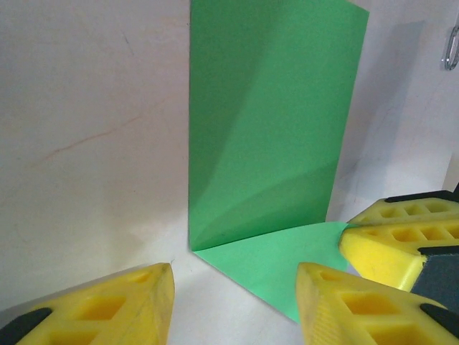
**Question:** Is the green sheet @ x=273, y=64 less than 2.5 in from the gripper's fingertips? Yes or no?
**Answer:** no

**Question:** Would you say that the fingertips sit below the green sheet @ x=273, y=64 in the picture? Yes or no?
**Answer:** yes

